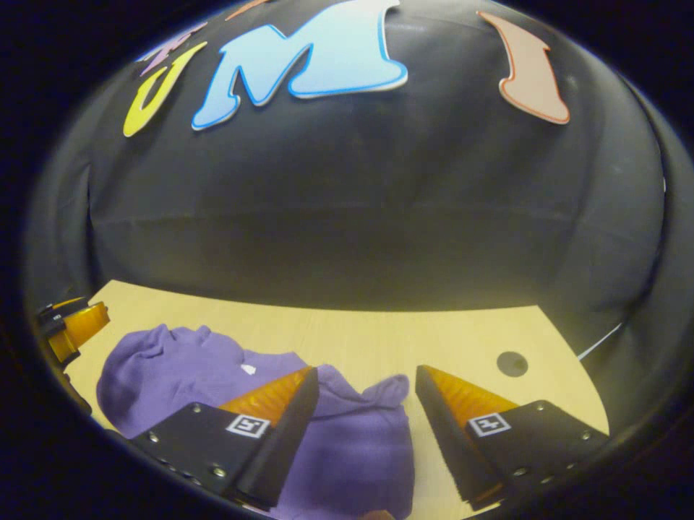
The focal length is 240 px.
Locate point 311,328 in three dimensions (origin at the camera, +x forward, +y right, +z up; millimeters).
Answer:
(350, -58, -122)

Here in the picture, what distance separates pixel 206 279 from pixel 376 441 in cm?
43.9

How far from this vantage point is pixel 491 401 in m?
0.08

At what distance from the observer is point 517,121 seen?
224mm

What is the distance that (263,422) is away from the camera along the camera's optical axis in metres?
0.07

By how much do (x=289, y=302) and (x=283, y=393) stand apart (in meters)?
0.30

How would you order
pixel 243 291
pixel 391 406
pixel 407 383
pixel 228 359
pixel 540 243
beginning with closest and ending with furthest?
pixel 391 406 < pixel 407 383 < pixel 228 359 < pixel 540 243 < pixel 243 291

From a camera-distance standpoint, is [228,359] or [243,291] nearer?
[228,359]

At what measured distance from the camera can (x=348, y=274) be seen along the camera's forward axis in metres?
0.38

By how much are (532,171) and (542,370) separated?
1.174ft

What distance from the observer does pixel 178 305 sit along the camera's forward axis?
0.39 m

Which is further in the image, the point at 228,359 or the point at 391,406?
the point at 228,359

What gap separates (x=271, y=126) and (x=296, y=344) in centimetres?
36.8

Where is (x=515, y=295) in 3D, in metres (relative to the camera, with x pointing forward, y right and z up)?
(0.363, 0.326, -0.078)

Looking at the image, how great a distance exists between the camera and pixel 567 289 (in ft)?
1.03

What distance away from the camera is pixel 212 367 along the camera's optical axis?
25.0 cm

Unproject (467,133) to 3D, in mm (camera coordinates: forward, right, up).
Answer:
(254, 165, 209)

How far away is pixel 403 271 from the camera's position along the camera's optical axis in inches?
14.31

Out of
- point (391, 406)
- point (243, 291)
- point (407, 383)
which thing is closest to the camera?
point (391, 406)

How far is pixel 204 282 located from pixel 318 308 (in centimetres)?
25.6

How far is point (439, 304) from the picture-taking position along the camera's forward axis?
0.39m

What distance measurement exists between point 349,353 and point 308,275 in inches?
6.23

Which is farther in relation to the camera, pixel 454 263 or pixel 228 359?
pixel 454 263
